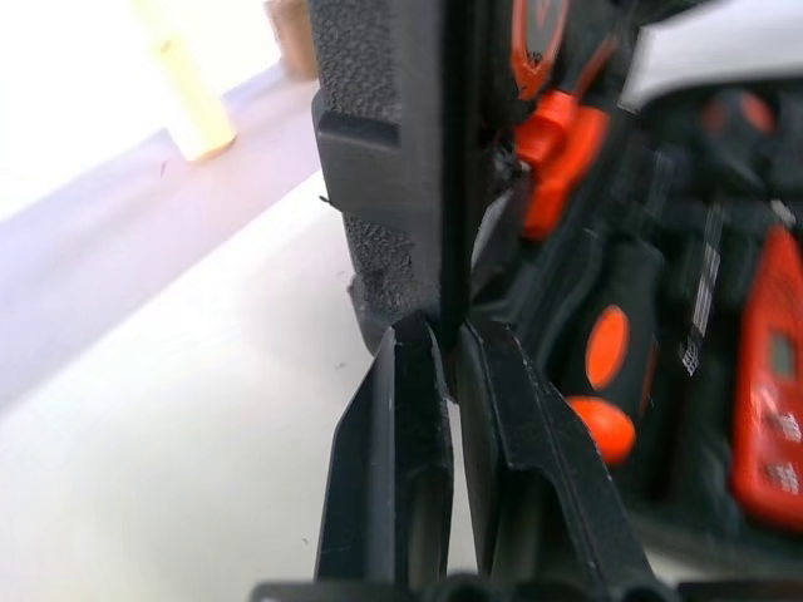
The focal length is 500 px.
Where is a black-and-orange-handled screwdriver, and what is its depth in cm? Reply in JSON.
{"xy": [606, 381], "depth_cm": 14.2}
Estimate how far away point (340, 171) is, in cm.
9.5
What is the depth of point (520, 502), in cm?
6.1
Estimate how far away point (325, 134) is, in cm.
9.2
